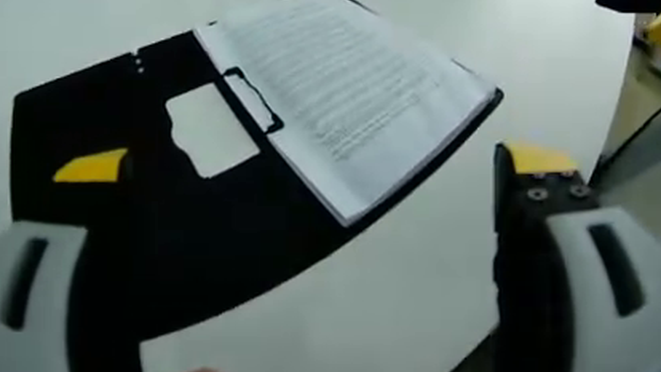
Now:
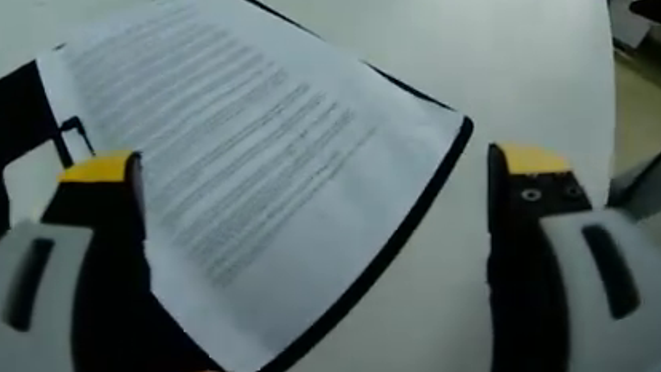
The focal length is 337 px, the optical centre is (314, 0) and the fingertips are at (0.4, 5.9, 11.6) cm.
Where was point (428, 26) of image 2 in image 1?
[484, 31]
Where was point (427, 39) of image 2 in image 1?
[481, 39]
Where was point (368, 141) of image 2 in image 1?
[436, 89]
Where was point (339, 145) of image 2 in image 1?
[418, 89]
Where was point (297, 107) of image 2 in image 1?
[394, 67]
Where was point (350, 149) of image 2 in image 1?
[425, 92]
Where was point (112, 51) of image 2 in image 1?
[261, 28]
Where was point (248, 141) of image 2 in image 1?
[362, 83]
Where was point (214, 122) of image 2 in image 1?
[340, 72]
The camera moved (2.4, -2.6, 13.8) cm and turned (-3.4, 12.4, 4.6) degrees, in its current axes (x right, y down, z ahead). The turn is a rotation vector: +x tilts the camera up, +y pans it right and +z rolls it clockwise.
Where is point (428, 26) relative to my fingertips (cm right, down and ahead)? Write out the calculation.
Match in image 1: (484, 31)
Lens distortion: too large to triangulate
Estimated depth: about 32.3 cm
Right of the camera: about 11.4 cm
Down from the camera: about 2.6 cm
Offset = (right, down, depth) - fingertips = (11.4, 2.6, 32.3) - (0.4, 5.9, 11.6) = (11.0, -3.3, 20.7) cm
Between the fingers? no
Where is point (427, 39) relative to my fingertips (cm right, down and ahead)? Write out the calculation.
Match in image 1: (481, 39)
Lens distortion: significant, but it mostly cancels in the depth
Corrected for the turn = (481, 39) rotated by (3.4, -12.4, -4.6) degrees = (399, 7)
Shift in y = 7 - 39 = -32 px
Pixels from centre = 7 - 0 = 7 px
Depth = (focal length * move down - pixels from centre * move ahead) / shift = (337 * (-2.6) - 7 * 13.8) / (-32) = (-876.2 - 96.6) / (-32) = -972.8 / (-32) = 30.4 cm
Right of the camera: about 10.6 cm
Down from the camera: about 3.7 cm
Offset = (right, down, depth) - fingertips = (10.6, 3.7, 30.4) - (0.4, 5.9, 11.6) = (10.2, -2.2, 18.8) cm
Between the fingers? no
